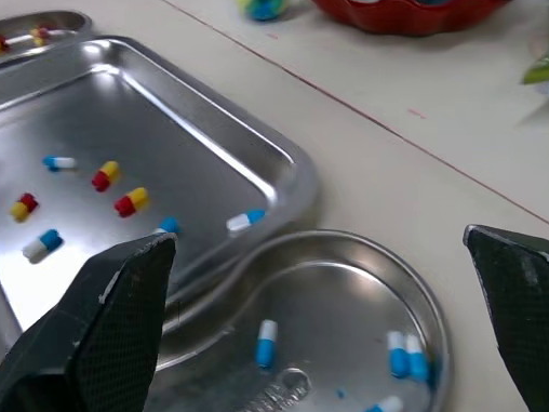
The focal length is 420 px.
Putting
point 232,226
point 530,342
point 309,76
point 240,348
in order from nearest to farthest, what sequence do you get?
point 530,342 < point 240,348 < point 232,226 < point 309,76

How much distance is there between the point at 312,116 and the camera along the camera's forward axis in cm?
32.7

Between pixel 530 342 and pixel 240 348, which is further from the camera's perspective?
pixel 240 348

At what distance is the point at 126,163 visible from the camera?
1.001 feet

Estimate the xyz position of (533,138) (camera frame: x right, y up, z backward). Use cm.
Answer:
(18.3, 4.7, -29.3)

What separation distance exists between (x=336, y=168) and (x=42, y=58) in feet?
0.953

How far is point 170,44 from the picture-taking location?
0.431 metres

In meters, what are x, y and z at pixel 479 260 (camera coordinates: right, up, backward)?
(0.047, -0.012, -0.094)

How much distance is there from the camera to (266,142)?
27.5 cm

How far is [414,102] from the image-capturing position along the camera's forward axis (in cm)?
33.4

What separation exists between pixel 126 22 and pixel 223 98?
24.7 centimetres

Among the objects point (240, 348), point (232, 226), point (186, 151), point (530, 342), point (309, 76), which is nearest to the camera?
point (530, 342)

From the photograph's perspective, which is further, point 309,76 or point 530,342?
point 309,76

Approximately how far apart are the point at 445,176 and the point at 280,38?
0.791ft

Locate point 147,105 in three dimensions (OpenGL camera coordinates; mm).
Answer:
(-107, 85, -358)

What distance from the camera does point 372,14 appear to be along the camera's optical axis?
38.5cm

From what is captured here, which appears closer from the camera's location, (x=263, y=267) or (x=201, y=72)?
(x=263, y=267)

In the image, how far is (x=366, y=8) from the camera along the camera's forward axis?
0.381 metres

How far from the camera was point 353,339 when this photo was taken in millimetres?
197

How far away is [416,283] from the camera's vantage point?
19.6 cm

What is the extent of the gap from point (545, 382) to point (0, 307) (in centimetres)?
24.2

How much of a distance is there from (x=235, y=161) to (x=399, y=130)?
0.122 meters

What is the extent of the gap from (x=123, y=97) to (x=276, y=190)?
0.188 m
